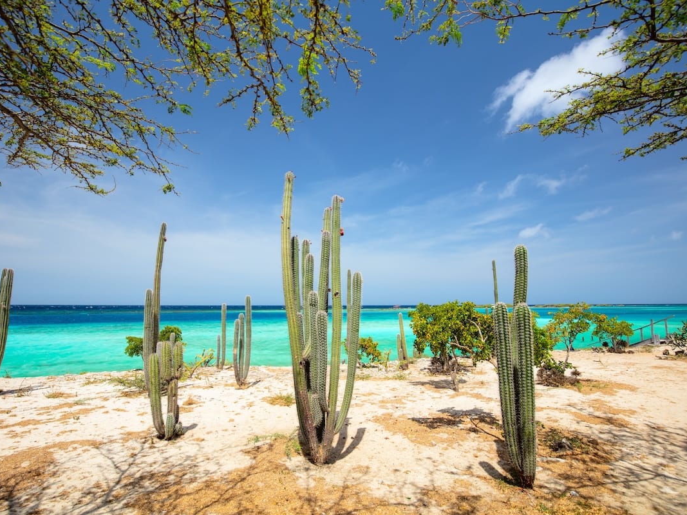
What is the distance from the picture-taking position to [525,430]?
3.96 metres

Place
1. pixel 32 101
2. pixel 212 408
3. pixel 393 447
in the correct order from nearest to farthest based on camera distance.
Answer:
pixel 32 101
pixel 393 447
pixel 212 408

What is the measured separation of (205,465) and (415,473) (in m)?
3.16

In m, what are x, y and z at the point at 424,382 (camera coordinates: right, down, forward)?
(2.82, 4.41, 10.88)

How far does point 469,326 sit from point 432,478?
219 inches

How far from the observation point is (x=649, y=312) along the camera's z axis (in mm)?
71497

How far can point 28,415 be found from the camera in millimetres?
6828

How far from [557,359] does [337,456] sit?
50.4 ft

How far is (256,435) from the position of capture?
5.79 metres

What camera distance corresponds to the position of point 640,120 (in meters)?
4.69

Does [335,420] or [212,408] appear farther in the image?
[212,408]

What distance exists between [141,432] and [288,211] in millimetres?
5416

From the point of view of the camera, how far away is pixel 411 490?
3971 mm

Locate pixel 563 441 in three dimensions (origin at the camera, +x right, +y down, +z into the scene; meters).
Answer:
(3.58, 3.01, 5.15)

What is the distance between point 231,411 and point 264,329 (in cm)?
3036

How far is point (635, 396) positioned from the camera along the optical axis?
27.7 feet

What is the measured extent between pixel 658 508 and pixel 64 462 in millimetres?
7945

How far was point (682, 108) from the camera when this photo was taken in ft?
14.7

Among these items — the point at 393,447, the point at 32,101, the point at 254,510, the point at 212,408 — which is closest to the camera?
the point at 32,101

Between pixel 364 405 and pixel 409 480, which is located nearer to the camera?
pixel 409 480

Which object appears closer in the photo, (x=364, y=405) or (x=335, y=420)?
(x=335, y=420)

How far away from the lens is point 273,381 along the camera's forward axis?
1106 cm

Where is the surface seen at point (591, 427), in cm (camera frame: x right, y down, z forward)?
(483, 332, 618)
